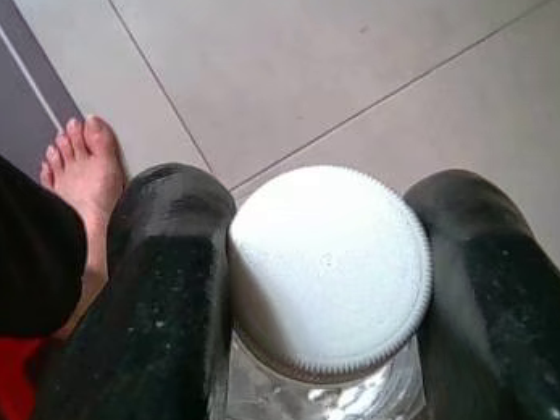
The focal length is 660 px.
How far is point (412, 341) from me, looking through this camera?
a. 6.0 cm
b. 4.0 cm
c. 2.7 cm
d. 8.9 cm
d.
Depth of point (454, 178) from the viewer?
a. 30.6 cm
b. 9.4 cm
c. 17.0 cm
b.
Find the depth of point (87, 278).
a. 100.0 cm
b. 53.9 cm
b.
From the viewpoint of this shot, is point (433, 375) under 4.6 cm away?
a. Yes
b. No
b.
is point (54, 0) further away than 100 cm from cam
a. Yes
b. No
b.
